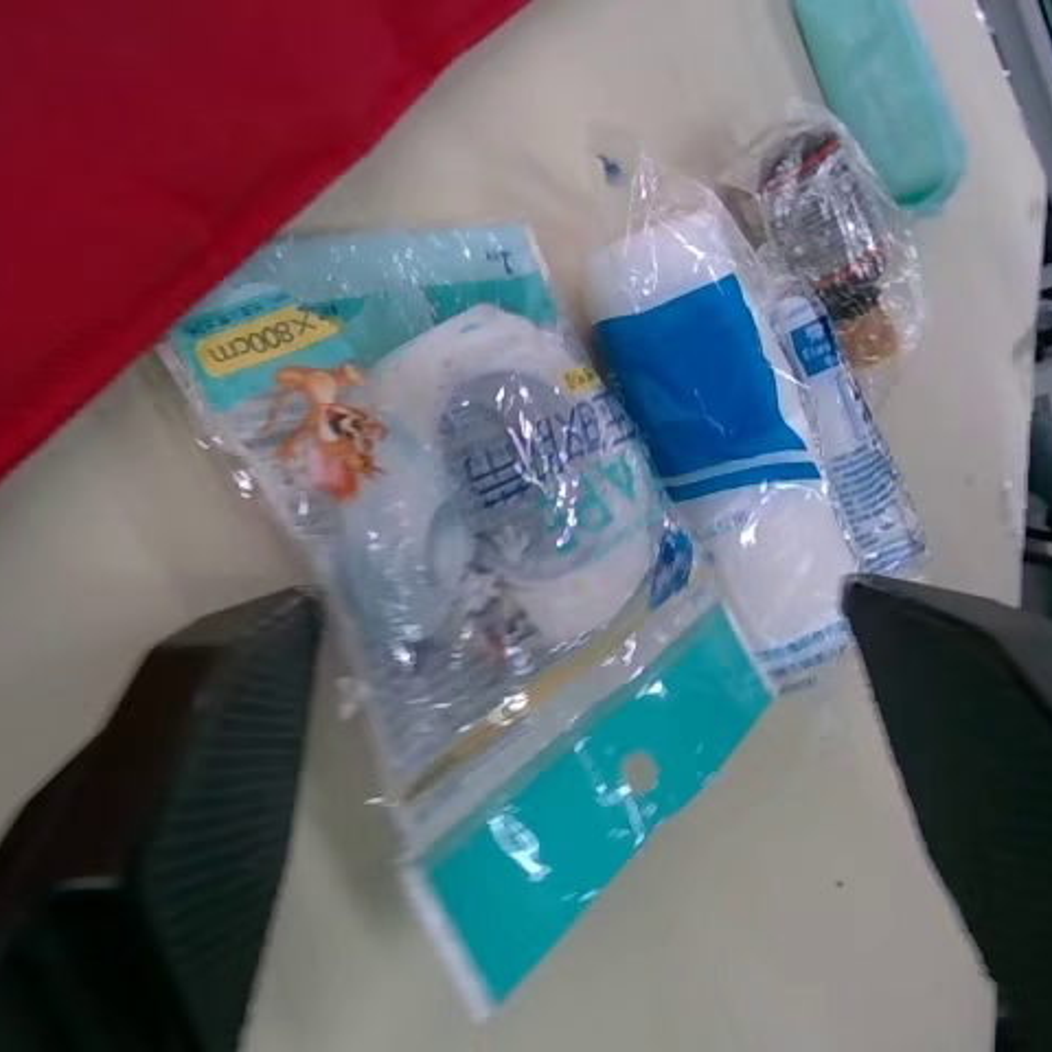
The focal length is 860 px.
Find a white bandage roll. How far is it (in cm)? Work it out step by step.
Location: (555, 494)
Opposite edges: (439, 327), (627, 599)
Span in the image = √((627 − 439)² + (599 − 327)²) = 331 px
Real span ≈ 5.0 cm
Distance = focal length × real span ÷ span in the image = 860 × 5.0 ÷ 331 = 13.0 cm
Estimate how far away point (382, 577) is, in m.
0.11
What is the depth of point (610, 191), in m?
0.19
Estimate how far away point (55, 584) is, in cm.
9.2
